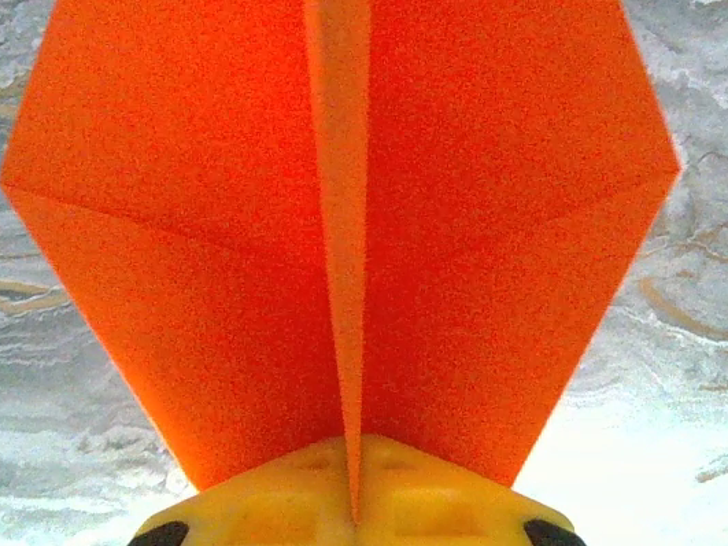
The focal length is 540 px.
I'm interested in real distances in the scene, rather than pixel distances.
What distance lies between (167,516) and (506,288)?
5.6cm

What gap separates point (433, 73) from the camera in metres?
0.076

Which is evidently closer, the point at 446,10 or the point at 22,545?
the point at 446,10

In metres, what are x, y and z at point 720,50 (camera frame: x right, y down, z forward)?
(0.076, -0.047, 0.115)

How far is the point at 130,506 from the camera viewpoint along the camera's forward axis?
0.117 meters

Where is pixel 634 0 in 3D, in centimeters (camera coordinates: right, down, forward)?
(5.6, -5.7, 11.2)

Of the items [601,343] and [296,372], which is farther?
[601,343]

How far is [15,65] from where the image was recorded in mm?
102

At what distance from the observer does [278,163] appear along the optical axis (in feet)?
0.262

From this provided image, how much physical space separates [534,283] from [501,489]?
30mm

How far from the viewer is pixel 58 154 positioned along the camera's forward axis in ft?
0.251

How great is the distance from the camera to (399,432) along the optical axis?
0.085 meters

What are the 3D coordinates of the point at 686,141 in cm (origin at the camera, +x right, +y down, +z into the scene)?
(7.0, -2.8, 11.7)

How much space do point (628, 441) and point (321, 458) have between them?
82 millimetres

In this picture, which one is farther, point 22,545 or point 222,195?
point 22,545

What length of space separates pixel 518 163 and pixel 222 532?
63 mm

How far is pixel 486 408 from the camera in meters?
0.086

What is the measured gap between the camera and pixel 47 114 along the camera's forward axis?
7.6 cm

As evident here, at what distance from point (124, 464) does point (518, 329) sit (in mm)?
89

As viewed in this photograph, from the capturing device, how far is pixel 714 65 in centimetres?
11.5
